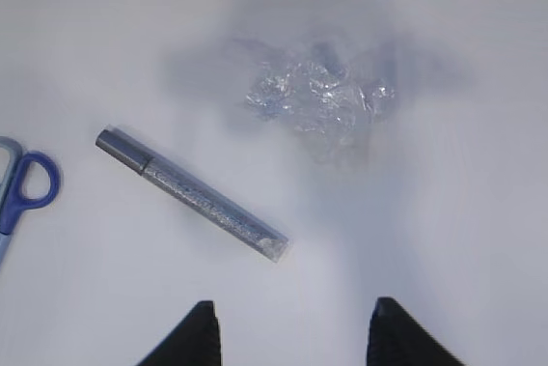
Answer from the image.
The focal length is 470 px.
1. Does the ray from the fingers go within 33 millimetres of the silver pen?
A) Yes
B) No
B)
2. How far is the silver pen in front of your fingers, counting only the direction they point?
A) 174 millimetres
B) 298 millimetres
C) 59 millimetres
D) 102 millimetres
A)
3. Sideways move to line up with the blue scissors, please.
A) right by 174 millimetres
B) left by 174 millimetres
B)
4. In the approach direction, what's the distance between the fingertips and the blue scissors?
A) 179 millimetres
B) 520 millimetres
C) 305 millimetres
A)
